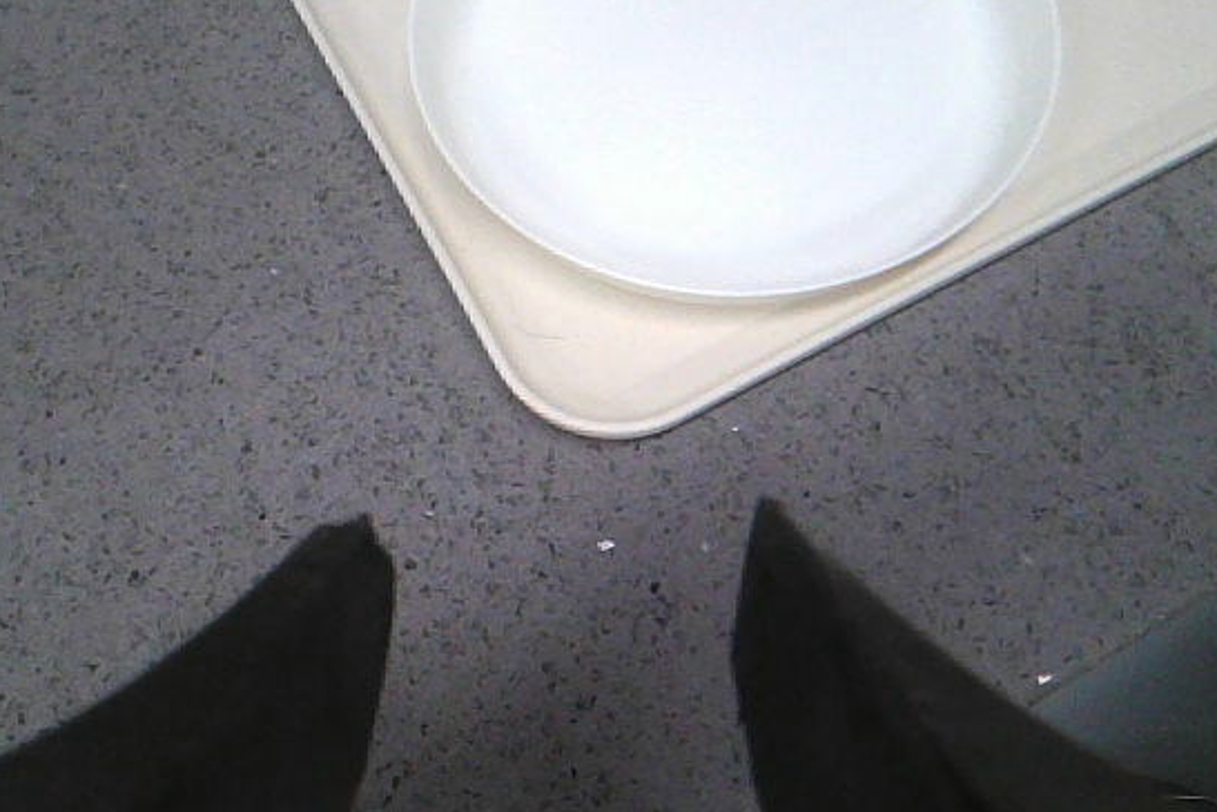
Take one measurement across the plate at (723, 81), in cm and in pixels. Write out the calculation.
Real size ≈ 17.9 cm
Opposite edges: (413, 84), (1055, 84)
Size in the image = 1055 - 413 = 642 px
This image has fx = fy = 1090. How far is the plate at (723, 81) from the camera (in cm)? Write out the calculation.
Depth = focal length * real size / size in the image = 1090 * 17.9 / 642 = 30.4 cm
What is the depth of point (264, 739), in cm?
8.8
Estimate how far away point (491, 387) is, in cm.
29.0
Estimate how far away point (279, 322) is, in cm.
30.2
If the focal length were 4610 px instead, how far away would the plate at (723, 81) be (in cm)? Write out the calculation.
Depth = focal length * real size / size in the image = 4610 * 17.9 / 642 = 128.5 cm
